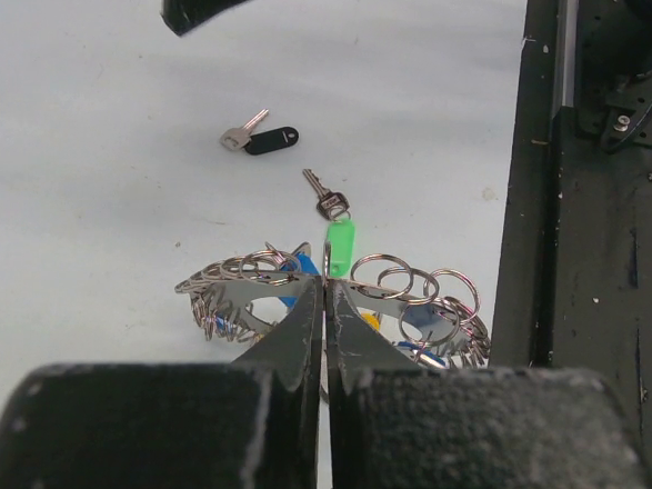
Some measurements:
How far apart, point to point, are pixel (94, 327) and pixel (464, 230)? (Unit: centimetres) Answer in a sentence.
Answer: The distance is about 28.6 centimetres.
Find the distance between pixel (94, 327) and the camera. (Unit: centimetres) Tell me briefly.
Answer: Around 30.8 centimetres.
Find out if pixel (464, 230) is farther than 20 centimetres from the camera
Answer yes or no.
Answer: yes
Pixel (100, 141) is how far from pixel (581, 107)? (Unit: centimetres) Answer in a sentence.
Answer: That's roughly 42.9 centimetres.
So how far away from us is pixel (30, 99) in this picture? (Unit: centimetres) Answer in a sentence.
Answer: I'd estimate 39.7 centimetres.
